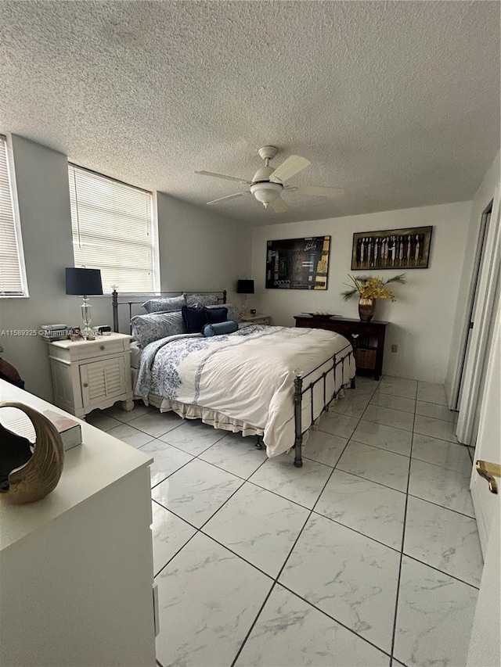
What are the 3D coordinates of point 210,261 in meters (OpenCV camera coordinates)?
(-0.66, -1.20, 4.69)

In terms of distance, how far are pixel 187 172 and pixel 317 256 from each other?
8.64ft

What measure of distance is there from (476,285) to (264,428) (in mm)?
2636

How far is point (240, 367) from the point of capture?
91.6 inches

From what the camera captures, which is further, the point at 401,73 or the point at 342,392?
the point at 342,392

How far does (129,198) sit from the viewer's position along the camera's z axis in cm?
349

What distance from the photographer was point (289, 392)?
2.09 metres

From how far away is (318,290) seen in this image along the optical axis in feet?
16.3

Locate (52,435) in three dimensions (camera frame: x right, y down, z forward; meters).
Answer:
(-0.43, 0.22, 0.61)

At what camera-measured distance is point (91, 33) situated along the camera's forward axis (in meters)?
1.40

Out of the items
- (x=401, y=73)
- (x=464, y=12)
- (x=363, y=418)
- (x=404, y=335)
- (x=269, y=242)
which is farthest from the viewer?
(x=269, y=242)

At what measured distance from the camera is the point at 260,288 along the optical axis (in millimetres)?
5609

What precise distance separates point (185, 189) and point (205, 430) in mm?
2902

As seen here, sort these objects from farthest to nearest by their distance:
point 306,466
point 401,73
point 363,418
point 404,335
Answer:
point 404,335, point 363,418, point 306,466, point 401,73

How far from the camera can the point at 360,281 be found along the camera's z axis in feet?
14.9

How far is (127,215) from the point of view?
3.50m

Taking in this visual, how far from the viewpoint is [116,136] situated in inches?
91.7

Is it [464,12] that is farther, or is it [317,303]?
[317,303]

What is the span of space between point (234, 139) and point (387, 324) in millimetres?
3283

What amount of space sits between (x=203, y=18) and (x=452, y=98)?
1.55 meters

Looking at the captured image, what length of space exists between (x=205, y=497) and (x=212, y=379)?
90 cm

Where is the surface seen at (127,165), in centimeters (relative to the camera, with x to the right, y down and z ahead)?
(-125, -171, 288)

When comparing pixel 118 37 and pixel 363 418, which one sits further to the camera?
pixel 363 418
